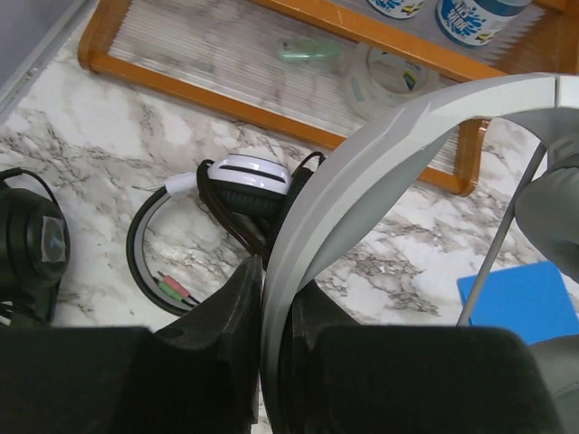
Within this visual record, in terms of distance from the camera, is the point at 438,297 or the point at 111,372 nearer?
the point at 111,372

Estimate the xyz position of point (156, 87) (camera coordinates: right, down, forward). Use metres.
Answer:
(-0.156, -0.155, 0.407)

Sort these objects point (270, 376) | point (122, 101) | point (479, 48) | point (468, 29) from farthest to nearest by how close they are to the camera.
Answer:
point (122, 101) > point (479, 48) > point (468, 29) > point (270, 376)

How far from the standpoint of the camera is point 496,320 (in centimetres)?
44.7

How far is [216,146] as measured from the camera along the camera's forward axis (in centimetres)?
42.8

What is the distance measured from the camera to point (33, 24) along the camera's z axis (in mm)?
426

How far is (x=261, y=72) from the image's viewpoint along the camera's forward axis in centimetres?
45.6

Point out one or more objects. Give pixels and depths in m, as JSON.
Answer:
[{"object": "white-and-black headphones", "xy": [247, 177], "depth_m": 0.322}]

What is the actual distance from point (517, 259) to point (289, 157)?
33.9 cm

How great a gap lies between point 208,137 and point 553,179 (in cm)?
37.2

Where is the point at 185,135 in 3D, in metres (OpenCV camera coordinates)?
(-0.128, -0.103, 0.422)

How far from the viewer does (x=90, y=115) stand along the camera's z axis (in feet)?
1.33

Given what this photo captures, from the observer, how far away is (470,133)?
0.47 m

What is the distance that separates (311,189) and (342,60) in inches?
16.95

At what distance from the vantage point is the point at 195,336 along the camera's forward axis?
6.9 cm

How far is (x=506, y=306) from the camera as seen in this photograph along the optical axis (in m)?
0.46

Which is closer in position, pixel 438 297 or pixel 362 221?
pixel 362 221

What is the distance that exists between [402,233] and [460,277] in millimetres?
96
